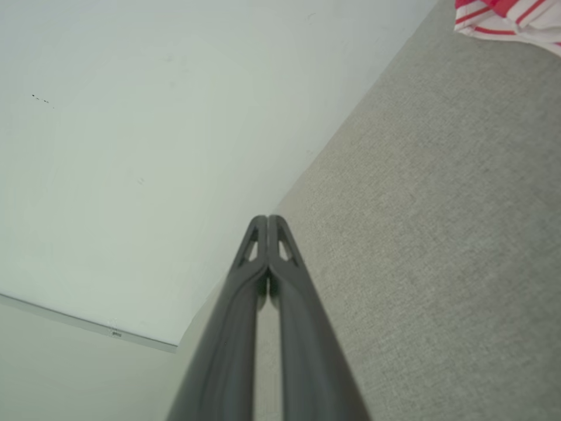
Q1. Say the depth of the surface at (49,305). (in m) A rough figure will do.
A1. Around 0.99 m

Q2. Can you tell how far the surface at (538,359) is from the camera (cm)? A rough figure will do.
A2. Around 13 cm

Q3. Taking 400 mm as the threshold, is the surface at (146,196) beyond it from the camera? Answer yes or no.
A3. Yes

